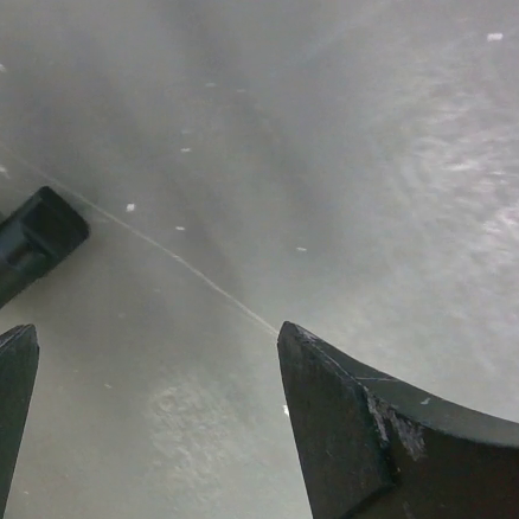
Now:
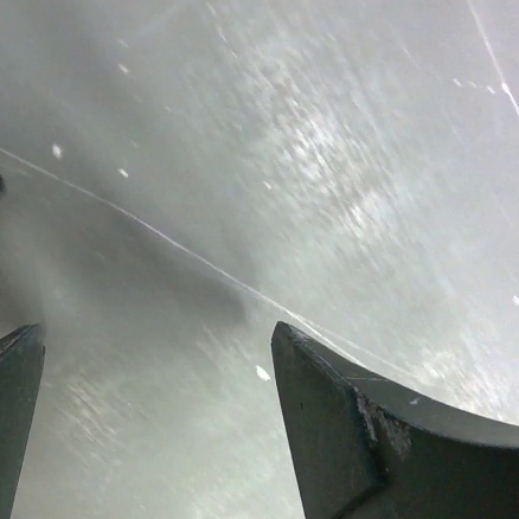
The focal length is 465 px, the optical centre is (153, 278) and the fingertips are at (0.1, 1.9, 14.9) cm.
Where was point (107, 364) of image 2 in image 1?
[154, 377]
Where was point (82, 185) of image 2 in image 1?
[146, 234]
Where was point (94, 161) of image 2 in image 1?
[157, 218]
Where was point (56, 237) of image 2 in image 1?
[124, 272]
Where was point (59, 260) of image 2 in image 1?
[125, 290]
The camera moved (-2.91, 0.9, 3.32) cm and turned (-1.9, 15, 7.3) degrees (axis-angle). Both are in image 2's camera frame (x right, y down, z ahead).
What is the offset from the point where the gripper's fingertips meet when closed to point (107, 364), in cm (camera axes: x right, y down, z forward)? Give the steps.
Match in image 1: (154, 377)
Lens distortion: small
Without the rotation = (154, 377) rotated by (1.9, -15, -7.3) degrees = (42, 371)
Shift in x = 42 - 107 = -65 px
Pixels from centre = 42 - 153 = -111 px
Depth = (focal length * move right - pixels from centre * move ahead) / shift = (465 * (-2.91) - (-111) * 3.32) / (-65) = (-1353.15 - (-368.52)) / (-65) = -984.63 / (-65) = 15.1 cm
Right of the camera = (x - centre x) * depth / focal length = (107 - 153) * 15.1 / 465 = -1.5 cm
Down from the camera = (y - centre y) * depth / focal length = (364 - 278) * 15.1 / 465 = 2.8 cm
Offset = (right, down, depth) - fingertips = (-1.5, 2.8, 15.1) - (0.1, 1.9, 14.9) = (-1.6, 0.9, 0.2) cm
Between the fingers? yes
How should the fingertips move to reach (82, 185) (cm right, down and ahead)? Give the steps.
Match in image 1: (146, 234)
Lens distortion: small
Without the rotation = (146, 234) rotated by (1.9, -15, -7.3) degrees = (14, 226)
Shift in x = 14 - 82 = -68 px
Pixels from centre = 14 - 153 = -139 px
Depth = (focal length * move right - pixels from centre * move ahead) / shift = (465 * (-2.91) - (-139) * 3.32) / (-68) = (-1353.15 - (-461.48)) / (-68) = -891.67 / (-68) = 13.1 cm
Right of the camera = (x - centre x) * depth / focal length = (82 - 153) * 13.1 / 465 = -2.0 cm
Down from the camera = (y - centre y) * depth / focal length = (185 - 278) * 13.1 / 465 = -2.6 cm
Offset = (right, down, depth) - fingertips = (-2.0, -2.6, 13.1) - (0.1, 1.9, 14.9) = (-2.1, -4.5, -1.8) cm
Between the fingers? no
